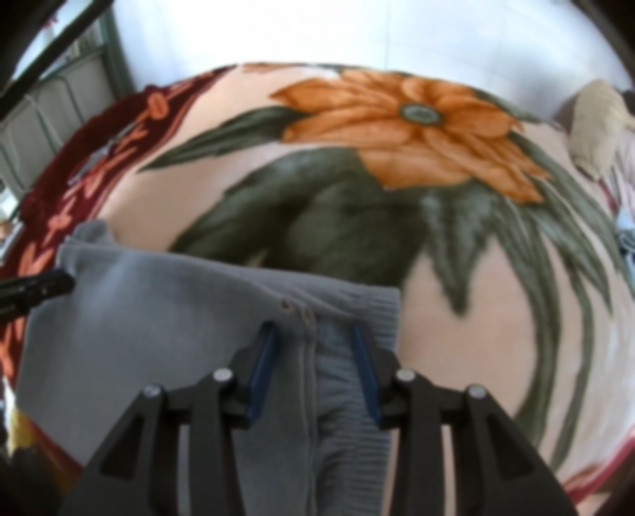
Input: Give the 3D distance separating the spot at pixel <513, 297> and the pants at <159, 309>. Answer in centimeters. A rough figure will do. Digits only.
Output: 23
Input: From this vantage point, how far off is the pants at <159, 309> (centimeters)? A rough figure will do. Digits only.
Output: 12
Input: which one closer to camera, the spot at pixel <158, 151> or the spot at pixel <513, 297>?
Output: spot at pixel <513, 297>
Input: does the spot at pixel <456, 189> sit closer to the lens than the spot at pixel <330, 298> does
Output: No
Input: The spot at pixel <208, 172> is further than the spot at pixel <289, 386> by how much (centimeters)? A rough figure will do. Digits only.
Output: 12
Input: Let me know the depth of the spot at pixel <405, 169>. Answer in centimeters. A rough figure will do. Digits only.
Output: 21
